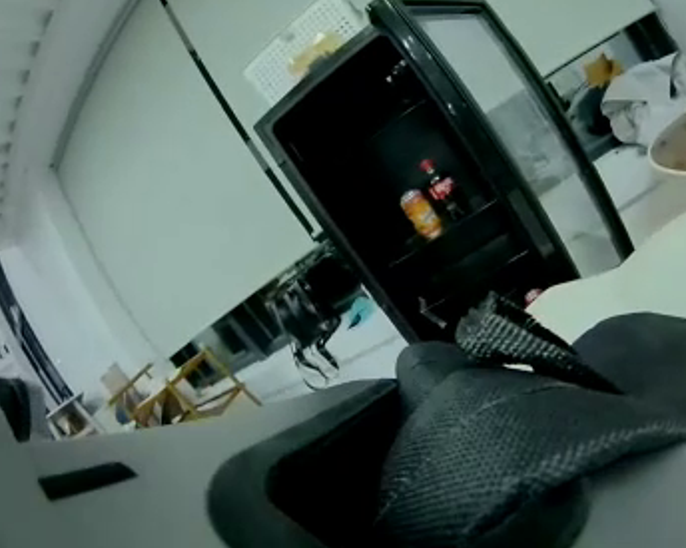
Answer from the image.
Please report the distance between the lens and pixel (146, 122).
Its depth is about 1473 millimeters.
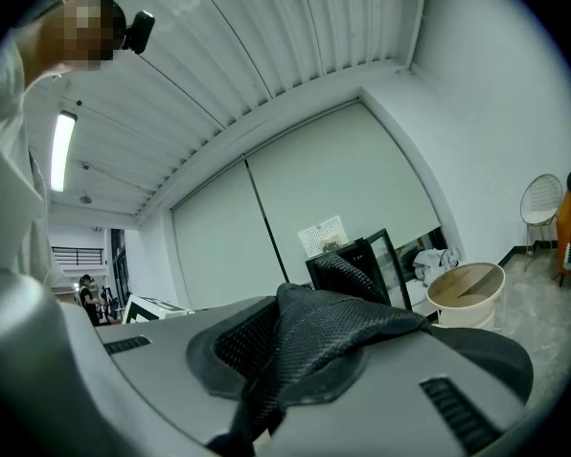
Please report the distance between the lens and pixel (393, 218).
Its depth is about 1248 millimeters.
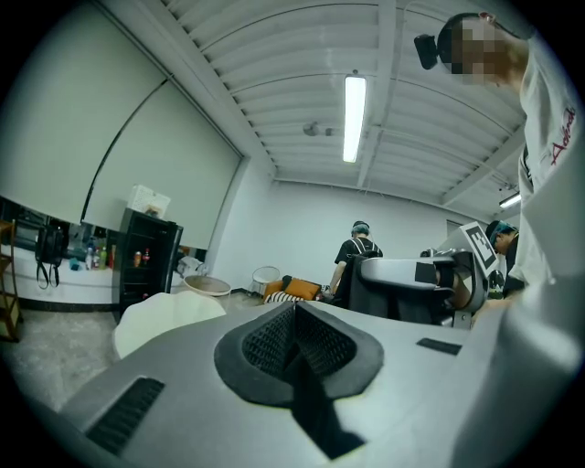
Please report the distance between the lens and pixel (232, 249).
Its depth is about 2330 millimeters.
